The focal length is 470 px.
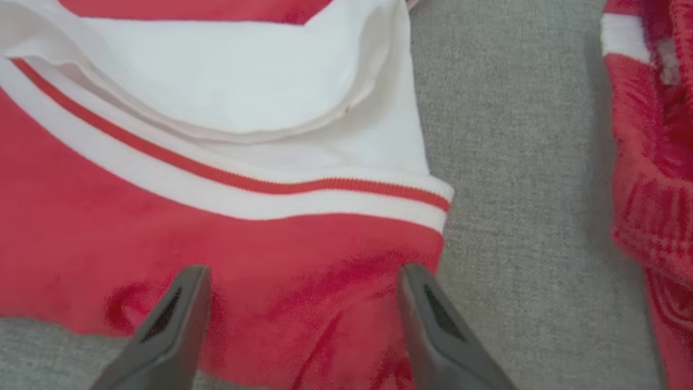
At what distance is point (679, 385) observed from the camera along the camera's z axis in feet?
0.351

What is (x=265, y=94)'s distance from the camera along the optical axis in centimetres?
13.4

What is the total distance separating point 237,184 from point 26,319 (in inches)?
2.77

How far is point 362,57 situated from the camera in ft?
0.442

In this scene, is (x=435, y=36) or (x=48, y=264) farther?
(x=435, y=36)

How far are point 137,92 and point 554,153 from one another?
12.2 centimetres

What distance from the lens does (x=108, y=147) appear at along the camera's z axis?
0.132 meters

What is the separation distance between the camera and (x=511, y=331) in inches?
4.66

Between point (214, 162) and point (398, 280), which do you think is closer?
point (398, 280)

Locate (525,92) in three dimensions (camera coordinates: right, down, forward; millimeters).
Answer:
(59, -33, 163)

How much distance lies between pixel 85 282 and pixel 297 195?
0.058 meters

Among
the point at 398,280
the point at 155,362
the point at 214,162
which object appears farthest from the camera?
the point at 214,162

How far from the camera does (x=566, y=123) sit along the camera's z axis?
0.155 metres

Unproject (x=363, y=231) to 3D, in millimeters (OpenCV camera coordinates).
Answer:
(4, 9, 118)

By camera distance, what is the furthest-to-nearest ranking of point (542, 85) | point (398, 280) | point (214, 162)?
point (542, 85)
point (214, 162)
point (398, 280)

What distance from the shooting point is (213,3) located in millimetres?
175

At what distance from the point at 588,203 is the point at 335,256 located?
7.6 cm

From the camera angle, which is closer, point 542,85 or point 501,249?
point 501,249

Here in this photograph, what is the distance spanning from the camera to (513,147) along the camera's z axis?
0.150 metres

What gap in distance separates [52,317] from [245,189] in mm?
61

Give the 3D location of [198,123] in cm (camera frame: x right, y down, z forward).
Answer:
(-4.0, -1.9, 12.8)

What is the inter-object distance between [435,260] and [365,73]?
0.055m

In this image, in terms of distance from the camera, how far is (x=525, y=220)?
0.444 ft
